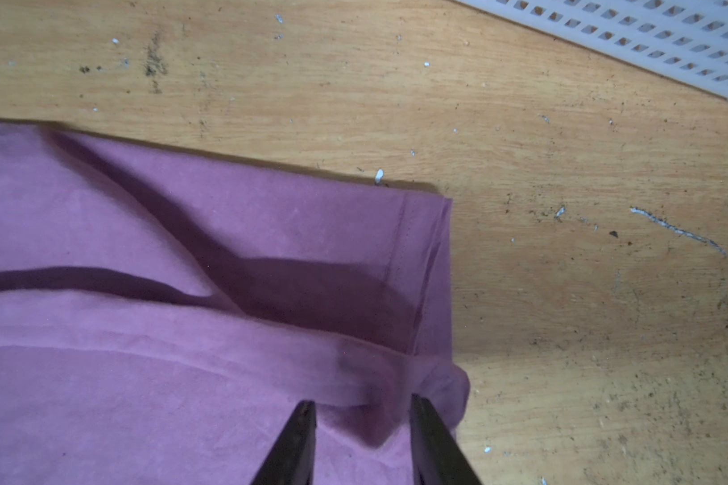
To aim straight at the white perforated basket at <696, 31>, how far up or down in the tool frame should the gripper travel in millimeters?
111 up

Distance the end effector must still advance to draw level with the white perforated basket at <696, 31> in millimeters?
120

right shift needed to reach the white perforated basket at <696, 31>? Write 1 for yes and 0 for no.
1

